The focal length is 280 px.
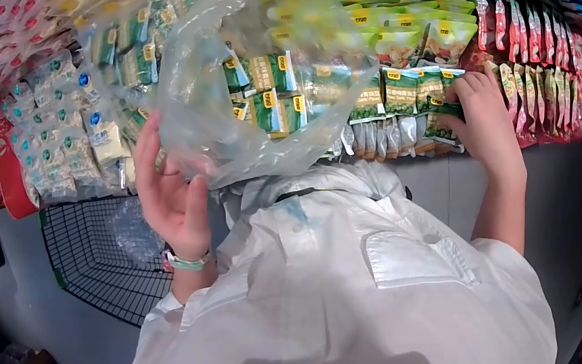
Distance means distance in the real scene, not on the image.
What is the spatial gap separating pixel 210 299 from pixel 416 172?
50.37 inches

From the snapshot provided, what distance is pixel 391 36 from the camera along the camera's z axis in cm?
31.0

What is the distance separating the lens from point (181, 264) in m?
0.285

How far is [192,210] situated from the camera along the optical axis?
235 mm

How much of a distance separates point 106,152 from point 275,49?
300 millimetres

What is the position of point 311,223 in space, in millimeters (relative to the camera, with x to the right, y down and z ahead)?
(22, 46, 306)

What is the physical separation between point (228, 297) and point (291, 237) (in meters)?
0.098

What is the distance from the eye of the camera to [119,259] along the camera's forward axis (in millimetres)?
1030

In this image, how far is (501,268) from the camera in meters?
0.235

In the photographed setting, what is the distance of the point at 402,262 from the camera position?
0.717ft

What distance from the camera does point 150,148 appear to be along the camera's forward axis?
7.66 inches

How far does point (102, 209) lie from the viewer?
0.988 m

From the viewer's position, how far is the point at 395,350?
15.6cm

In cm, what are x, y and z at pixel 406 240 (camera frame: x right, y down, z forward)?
(11.0, 5.6, 24.4)

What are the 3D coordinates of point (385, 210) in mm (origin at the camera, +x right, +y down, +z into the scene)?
(124, 37, 349)
